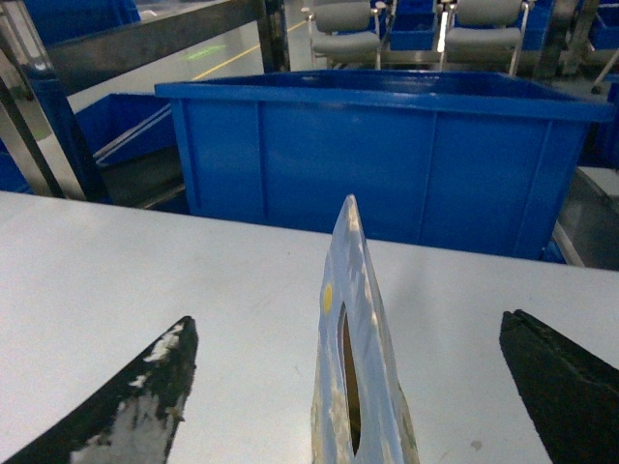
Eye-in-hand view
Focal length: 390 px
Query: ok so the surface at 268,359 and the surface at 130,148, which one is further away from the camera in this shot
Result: surface at 130,148
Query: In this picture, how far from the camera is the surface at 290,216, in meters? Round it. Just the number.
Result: 0.49
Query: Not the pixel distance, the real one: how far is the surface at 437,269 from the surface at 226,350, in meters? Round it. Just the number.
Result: 0.19
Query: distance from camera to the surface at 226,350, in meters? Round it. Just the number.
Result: 0.29
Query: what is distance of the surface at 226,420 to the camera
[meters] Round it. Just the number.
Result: 0.25
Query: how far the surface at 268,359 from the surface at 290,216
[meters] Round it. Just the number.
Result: 0.23
